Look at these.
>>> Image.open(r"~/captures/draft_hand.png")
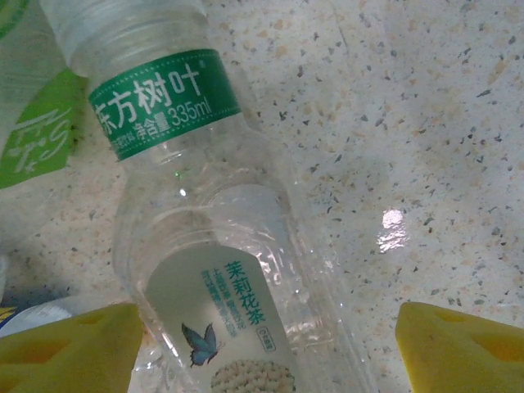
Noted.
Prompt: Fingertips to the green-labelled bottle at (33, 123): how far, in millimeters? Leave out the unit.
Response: 95

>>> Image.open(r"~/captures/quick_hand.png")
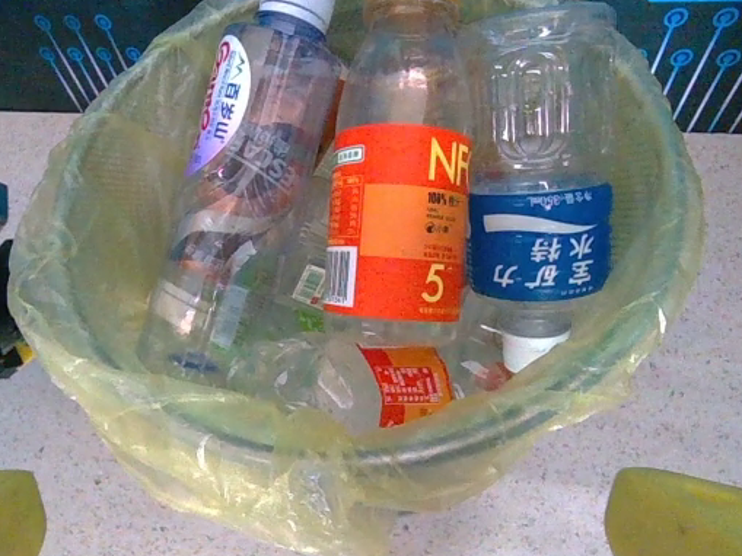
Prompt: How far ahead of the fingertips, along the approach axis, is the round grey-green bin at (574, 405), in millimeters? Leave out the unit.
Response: 76

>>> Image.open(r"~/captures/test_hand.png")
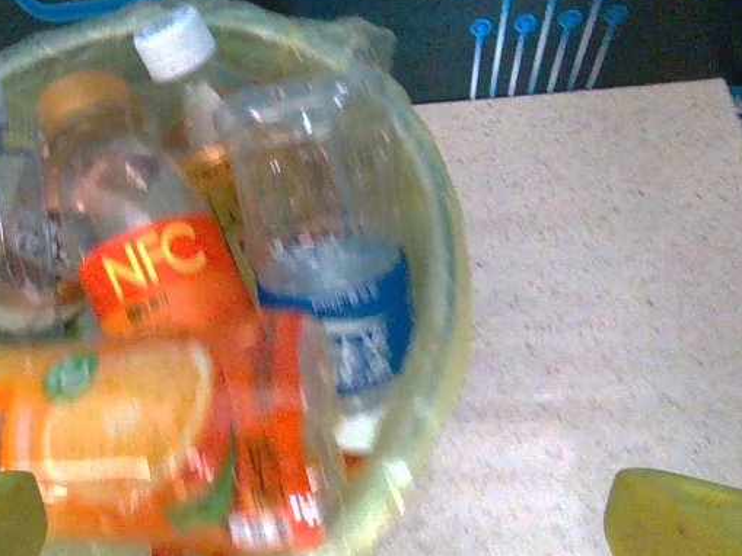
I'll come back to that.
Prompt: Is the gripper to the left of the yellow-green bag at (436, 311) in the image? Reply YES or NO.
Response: YES

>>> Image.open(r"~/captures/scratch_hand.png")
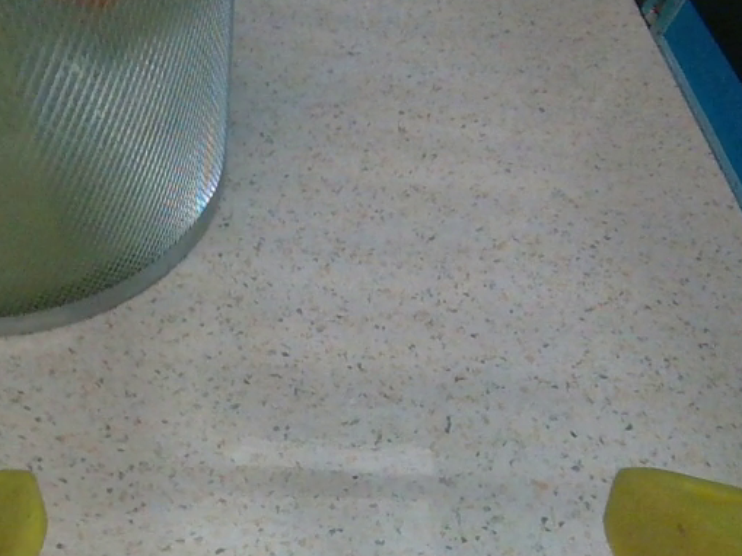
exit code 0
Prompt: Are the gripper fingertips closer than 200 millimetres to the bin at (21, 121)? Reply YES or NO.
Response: YES

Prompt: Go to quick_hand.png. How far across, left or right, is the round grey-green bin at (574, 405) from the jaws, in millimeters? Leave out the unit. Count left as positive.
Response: -80

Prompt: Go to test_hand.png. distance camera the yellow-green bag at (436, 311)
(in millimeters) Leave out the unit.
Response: 185

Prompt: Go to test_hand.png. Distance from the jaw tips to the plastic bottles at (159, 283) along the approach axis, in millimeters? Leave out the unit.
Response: 113

